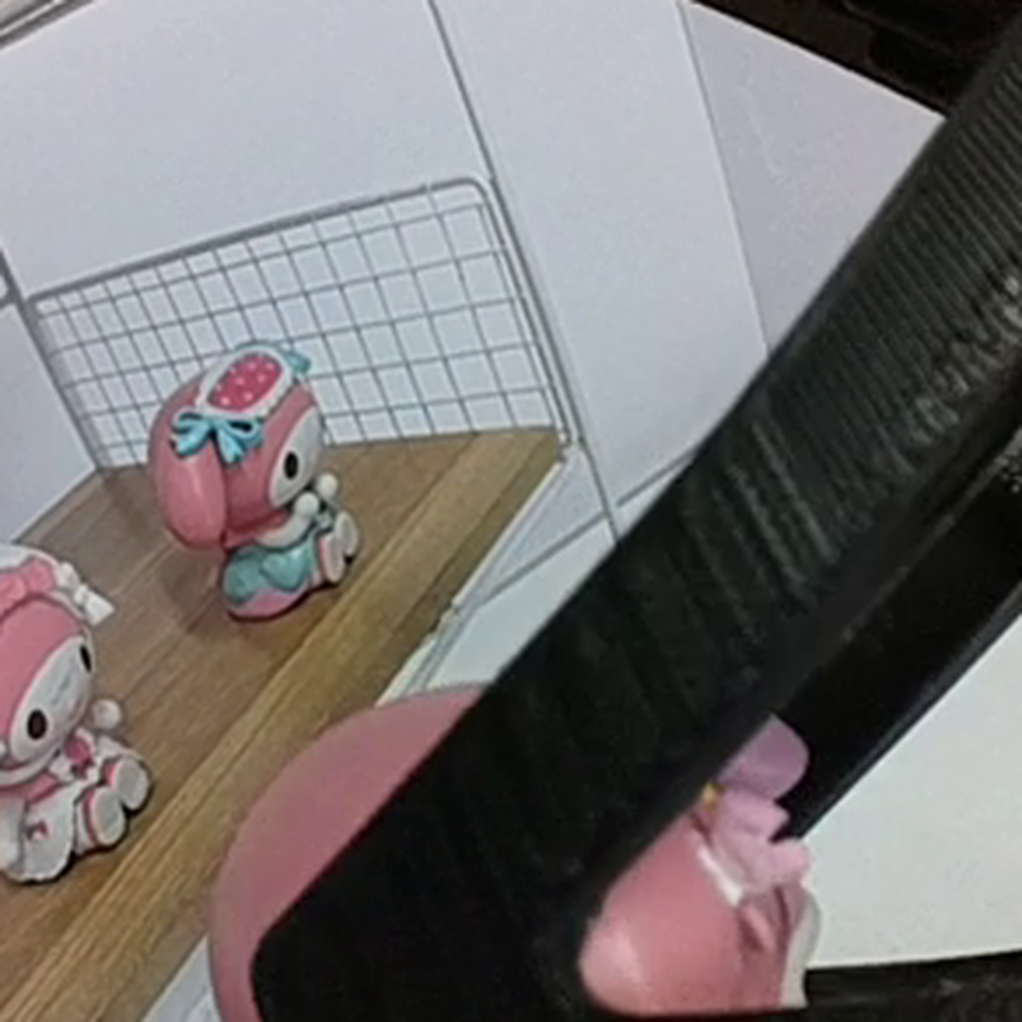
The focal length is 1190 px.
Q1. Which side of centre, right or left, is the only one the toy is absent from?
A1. right

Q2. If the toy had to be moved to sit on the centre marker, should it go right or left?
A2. right

